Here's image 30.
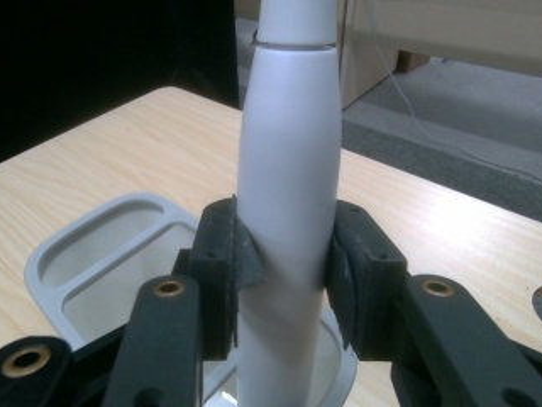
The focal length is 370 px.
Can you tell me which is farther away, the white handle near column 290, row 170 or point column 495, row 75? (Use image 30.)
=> Point column 495, row 75
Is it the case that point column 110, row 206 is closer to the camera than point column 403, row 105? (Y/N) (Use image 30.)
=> Y
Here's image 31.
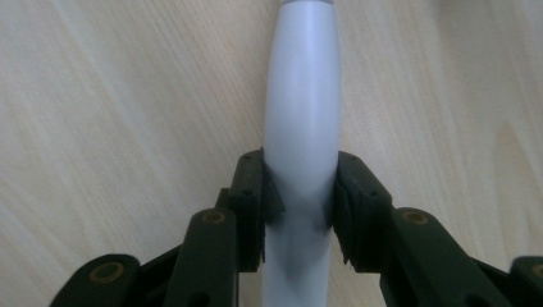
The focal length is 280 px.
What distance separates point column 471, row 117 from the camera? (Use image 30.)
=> 191.7 centimeters
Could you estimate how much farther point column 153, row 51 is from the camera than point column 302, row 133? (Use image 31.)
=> 2.8 centimeters
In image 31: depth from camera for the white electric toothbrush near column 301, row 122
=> 8.5 centimeters
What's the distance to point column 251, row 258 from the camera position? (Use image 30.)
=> 8.4 centimeters
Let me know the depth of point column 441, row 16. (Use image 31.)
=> 11.8 centimeters
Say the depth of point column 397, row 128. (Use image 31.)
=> 12.7 centimeters
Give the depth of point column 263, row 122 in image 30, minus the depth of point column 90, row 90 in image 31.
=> -3.3 centimeters
